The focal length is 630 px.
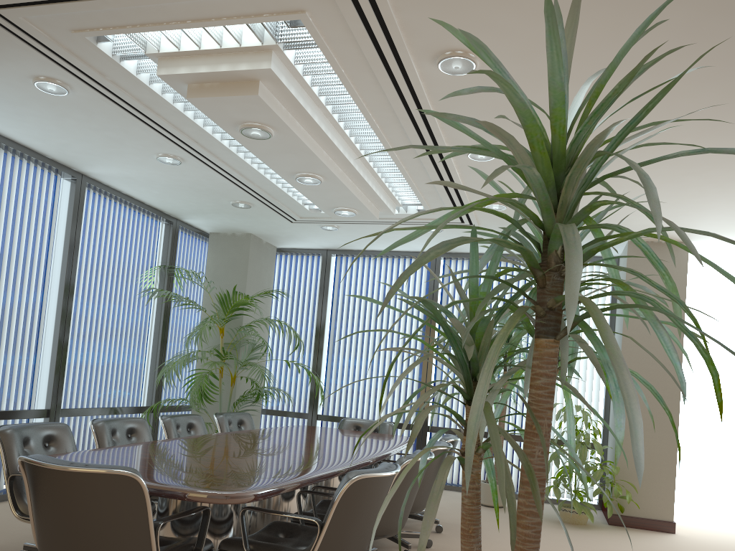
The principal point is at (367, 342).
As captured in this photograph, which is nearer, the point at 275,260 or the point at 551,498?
the point at 551,498

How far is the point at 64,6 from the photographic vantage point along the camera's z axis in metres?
3.15

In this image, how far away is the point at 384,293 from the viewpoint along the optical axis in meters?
8.59

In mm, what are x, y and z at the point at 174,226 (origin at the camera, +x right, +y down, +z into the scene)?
(-2314, -1394, 7572)

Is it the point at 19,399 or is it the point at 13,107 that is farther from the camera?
the point at 19,399

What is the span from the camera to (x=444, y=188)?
555cm

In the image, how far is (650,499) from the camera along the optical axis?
6584 mm

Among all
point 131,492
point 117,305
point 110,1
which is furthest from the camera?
point 117,305

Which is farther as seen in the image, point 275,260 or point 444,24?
point 275,260

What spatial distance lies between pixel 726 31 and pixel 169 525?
12.4 ft

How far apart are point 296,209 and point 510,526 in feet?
19.7

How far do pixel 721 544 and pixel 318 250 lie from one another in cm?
584

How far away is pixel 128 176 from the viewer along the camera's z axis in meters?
6.05

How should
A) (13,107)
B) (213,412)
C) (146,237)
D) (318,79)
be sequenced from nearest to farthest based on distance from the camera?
(318,79), (13,107), (146,237), (213,412)

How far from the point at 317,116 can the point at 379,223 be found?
288 cm

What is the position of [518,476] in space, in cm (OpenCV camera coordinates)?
(189, 168, 792)

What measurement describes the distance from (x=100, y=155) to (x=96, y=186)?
0.88 m

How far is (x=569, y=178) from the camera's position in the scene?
3.60 ft

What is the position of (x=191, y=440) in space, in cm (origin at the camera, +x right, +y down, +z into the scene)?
(-130, 72, 469)

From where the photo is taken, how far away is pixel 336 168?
4907 millimetres

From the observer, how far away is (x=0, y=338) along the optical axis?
5474mm

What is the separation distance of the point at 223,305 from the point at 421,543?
261 inches

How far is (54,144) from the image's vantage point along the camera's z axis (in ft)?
17.4
